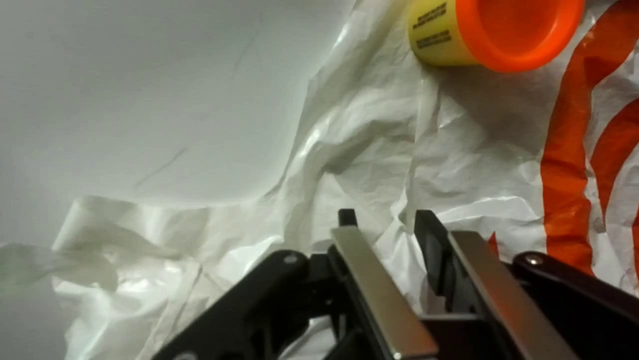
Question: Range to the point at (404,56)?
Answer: 0.175 meters

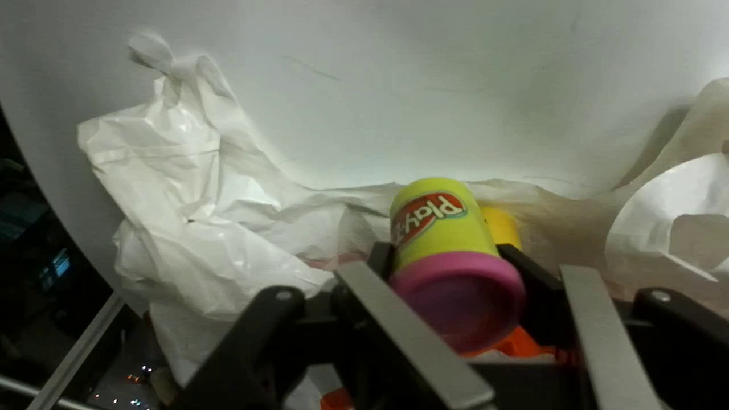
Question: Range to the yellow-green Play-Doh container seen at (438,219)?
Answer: 0.144 meters

